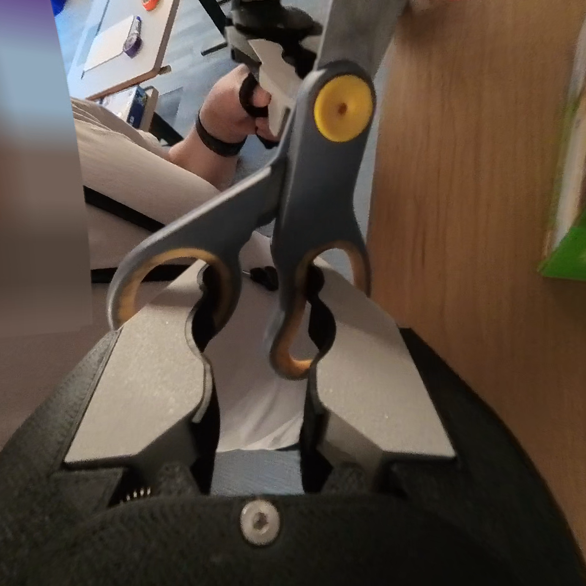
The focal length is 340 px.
depth to the yellow pivot at (343, 108) - 3.5in
the grey scissors at (304, 187) depth value - 3.9in
depth to the surface at (378, 281) - 11.6in
the grey scissors at (304, 187) to the yellow pivot at (343, 108) straight line - 0.9in
Euclidean the surface at (314, 351)–the surface at (378, 281) - 7.3in
Euclidean the surface at (62, 413)–the surface at (261, 532) - 1.8in
the surface at (62, 413) depth value - 2.6in
